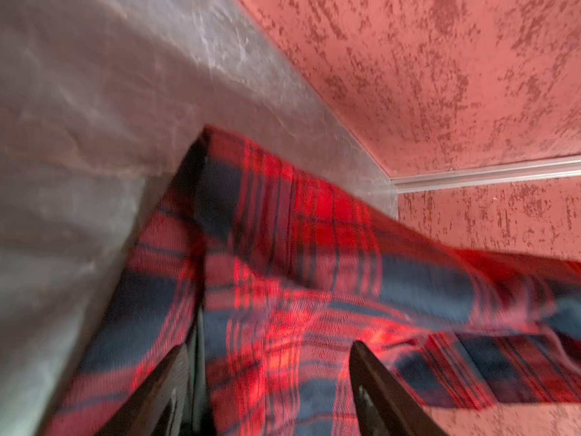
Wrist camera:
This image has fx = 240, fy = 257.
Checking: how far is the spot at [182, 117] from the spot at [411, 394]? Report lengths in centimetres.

My estimate is 29.8 centimeters.

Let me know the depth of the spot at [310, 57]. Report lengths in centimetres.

That's 26.9 centimeters.

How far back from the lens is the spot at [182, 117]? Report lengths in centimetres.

The camera is 13.7 centimeters from the spot at [182, 117].

